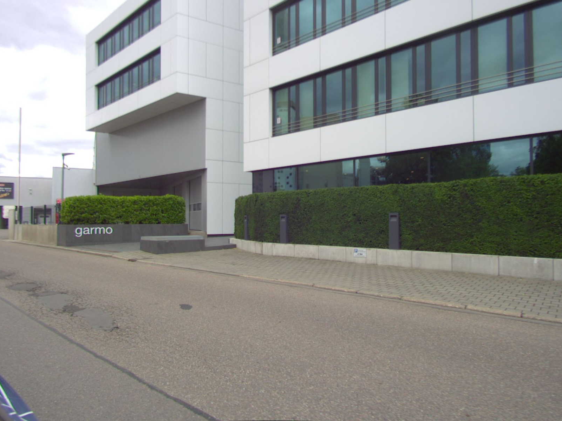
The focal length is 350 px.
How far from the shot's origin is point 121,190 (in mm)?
33840

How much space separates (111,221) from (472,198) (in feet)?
55.7

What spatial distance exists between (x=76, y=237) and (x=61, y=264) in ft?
22.8

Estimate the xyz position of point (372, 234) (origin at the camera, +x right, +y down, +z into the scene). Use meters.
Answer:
(2.66, 0.68, 10.21)

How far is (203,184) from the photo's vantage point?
21.8m

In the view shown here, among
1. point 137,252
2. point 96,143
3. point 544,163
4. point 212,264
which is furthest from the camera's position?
point 96,143

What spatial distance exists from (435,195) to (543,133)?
3521mm

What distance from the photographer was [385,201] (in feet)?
32.7

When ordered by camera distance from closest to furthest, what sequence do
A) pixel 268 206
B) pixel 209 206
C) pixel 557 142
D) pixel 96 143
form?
1. pixel 268 206
2. pixel 209 206
3. pixel 557 142
4. pixel 96 143

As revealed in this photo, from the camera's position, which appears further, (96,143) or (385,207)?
(96,143)

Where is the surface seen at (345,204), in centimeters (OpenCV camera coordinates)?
(199, -18, 1080)

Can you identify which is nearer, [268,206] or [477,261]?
[477,261]

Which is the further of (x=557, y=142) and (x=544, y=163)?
(x=544, y=163)

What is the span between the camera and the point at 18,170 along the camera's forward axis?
81.7 ft

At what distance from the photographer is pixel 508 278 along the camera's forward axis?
25.5ft

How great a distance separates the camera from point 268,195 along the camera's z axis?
1293 cm

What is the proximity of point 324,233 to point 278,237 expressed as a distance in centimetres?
196

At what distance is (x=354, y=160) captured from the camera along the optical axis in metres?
13.1

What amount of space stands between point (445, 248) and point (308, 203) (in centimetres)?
443

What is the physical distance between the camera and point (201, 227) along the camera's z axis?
2188 centimetres

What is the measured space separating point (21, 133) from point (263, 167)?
20669mm

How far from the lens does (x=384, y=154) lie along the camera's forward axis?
12349mm

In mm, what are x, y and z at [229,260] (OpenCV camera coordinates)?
(-1739, 1620, 11726)
